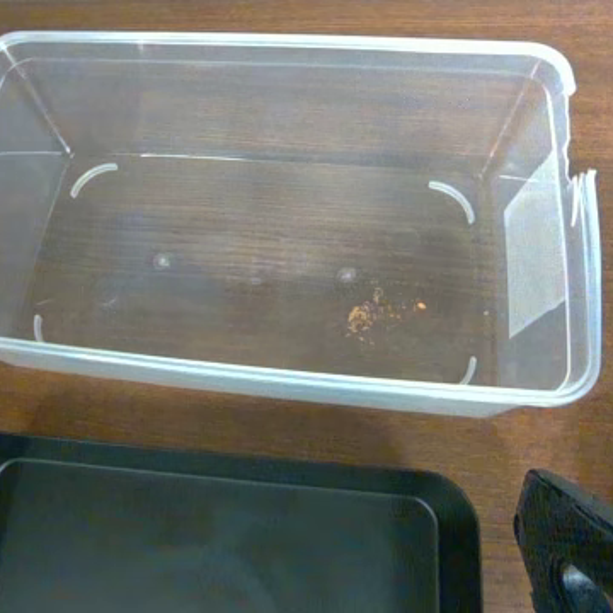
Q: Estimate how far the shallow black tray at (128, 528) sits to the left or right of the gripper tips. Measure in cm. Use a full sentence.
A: Taken left-right from the claw, the shallow black tray at (128, 528) is located 6.9 centimetres left.
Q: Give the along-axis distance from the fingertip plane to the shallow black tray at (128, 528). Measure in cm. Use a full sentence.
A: The remaining forward travel before the fingers are even with the shallow black tray at (128, 528) is 14.6 centimetres.
